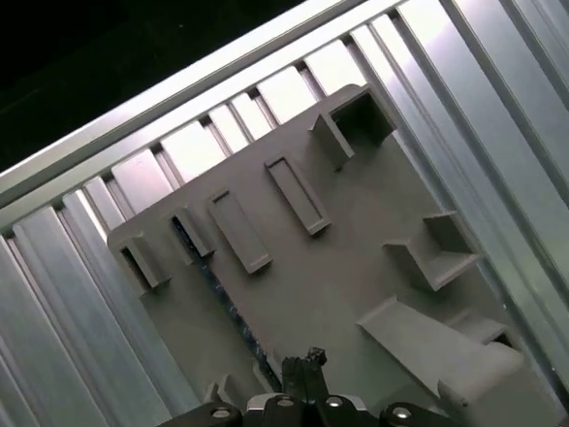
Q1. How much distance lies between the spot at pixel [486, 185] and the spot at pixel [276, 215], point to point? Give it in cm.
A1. 15.2 centimeters

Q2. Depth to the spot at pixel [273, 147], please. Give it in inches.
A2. 10.3 inches

